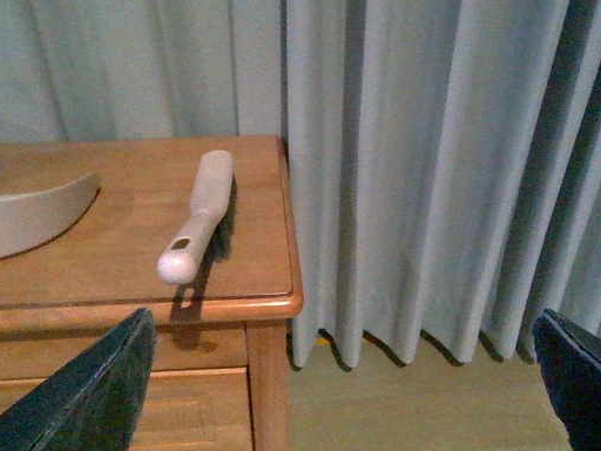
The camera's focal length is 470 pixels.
[request] Who's farther from the camera here, the spot at pixel 122,102 or the spot at pixel 599,383?
A) the spot at pixel 122,102 B) the spot at pixel 599,383
[reply] A)
[request] Can you tell if the spot at pixel 403,419 is more than 0.5 m away from the camera?
A) Yes B) No
[reply] A)
[request] Distance of the spot at pixel 33,415 from the lens?
A) 0.008 m B) 0.069 m C) 0.033 m D) 0.016 m
[reply] B)
[request] Find the depth of the spot at pixel 244,375.
A) 0.246 m B) 0.982 m C) 0.123 m D) 0.492 m
[reply] D)
[request] Estimate how far from the lens the spot at pixel 438,34 is.
A) 0.446 m B) 0.284 m C) 0.699 m D) 0.181 m
[reply] C)
[request] Please report the distance between the lens and the spot at pixel 386,103.
A) 0.760 m B) 0.450 m
[reply] A)
